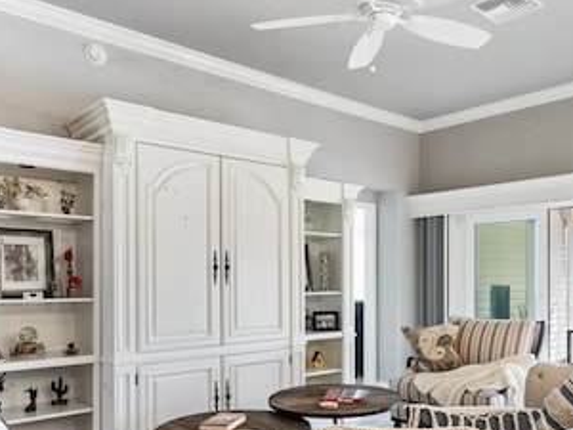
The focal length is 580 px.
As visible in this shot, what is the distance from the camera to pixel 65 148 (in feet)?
12.3

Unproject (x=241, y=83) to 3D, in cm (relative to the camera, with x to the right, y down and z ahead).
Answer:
(-34, -106, 502)

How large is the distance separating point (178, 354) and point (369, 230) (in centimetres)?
311

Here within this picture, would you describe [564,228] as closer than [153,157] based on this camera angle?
No

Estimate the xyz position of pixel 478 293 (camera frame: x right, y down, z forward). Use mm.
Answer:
(2052, 835, 5934)

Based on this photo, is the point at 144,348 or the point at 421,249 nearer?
the point at 144,348

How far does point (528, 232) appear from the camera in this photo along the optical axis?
5516 millimetres

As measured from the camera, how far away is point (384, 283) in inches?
245

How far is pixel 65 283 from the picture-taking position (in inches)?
156

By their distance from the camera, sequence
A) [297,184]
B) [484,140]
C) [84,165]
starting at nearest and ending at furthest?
[84,165] < [297,184] < [484,140]

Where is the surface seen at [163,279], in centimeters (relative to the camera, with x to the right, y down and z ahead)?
(-77, 43, 384)

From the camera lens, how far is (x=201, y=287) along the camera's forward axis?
3984mm

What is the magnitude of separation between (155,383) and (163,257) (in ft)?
2.64

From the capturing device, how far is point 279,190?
4447mm

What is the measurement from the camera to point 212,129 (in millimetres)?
4100

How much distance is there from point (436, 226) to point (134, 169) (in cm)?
347

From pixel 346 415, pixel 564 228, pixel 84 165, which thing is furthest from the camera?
pixel 564 228

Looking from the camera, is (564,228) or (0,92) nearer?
(0,92)

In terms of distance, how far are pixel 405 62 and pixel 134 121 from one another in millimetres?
2236

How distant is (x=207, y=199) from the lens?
4072 millimetres

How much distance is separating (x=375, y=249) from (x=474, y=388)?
102 inches

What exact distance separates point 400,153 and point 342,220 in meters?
1.56

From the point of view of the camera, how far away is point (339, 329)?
4.98 m
